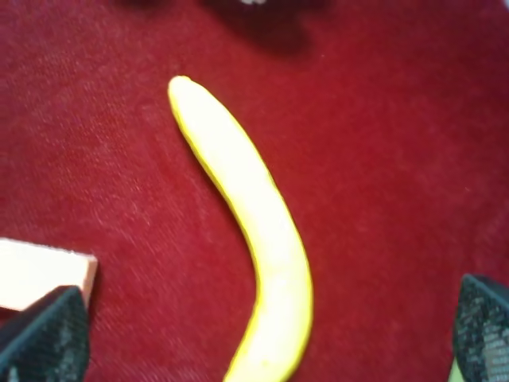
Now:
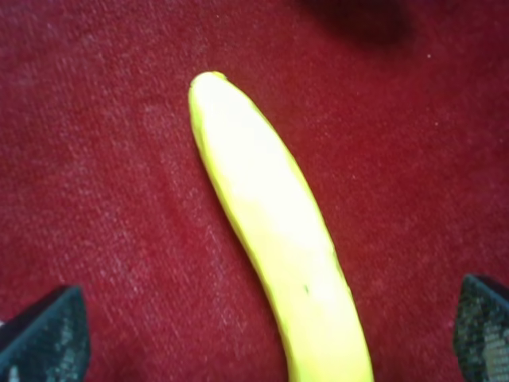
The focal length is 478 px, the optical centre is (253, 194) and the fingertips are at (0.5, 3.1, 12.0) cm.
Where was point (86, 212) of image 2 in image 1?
[111, 176]
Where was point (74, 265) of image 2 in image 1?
[107, 211]
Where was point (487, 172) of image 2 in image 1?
[374, 125]
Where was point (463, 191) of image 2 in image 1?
[359, 139]
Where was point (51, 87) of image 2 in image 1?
[82, 100]
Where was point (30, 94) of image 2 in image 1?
[69, 106]
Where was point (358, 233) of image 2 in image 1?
[292, 174]
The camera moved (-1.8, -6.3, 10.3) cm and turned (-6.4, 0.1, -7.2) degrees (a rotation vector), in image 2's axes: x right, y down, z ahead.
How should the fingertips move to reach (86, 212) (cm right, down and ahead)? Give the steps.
Same point in image 1: (111, 176)
Lens distortion: small
Corrected for the turn = (111, 176) rotated by (6.4, -0.1, 7.2) degrees = (115, 104)
Disparity in y = 104 - 212 = -108 px
Pixels from centre = 104 - 194 = -90 px
Depth = (focal length × move down - pixels from centre × move ahead) / disparity = (478 × (-6.3) - (-90) × 10.3) / (-108) = (-3011.4 - (-927)) / (-108) = -2084.4 / (-108) = 19.3 cm
Right of the camera = (x - centre x) × depth / focal length = (86 - 253) × 19.3 / 478 = -6.7 cm
Down from the camera = (y - centre y) × depth / focal length = (212 - 194) × 19.3 / 478 = 0.7 cm
Offset = (right, down, depth) - fingertips = (-6.7, 0.7, 19.3) - (0.5, 3.1, 12.0) = (-7.2, -2.4, 7.3) cm
Between the fingers? no
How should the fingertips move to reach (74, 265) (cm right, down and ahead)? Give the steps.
Same point in image 1: (107, 211)
Lens distortion: small
Corrected for the turn = (107, 211) rotated by (6.4, -0.1, 7.2) degrees = (108, 139)
Disparity in y = 139 - 265 = -126 px
Pixels from centre = 139 - 194 = -55 px
Depth = (focal length × move down - pixels from centre × move ahead) / disparity = (478 × (-6.3) - (-55) × 10.3) / (-126) = (-3011.4 - (-566.5)) / (-126) = -2444.9 / (-126) = 19.4 cm
Right of the camera = (x - centre x) × depth / focal length = (74 - 253) × 19.4 / 478 = -7.3 cm
Down from the camera = (y - centre y) × depth / focal length = (265 - 194) × 19.4 / 478 = 2.9 cm
Offset = (right, down, depth) - fingertips = (-7.3, 2.9, 19.4) - (0.5, 3.1, 12.0) = (-7.8, -0.2, 7.4) cm
Between the fingers? no
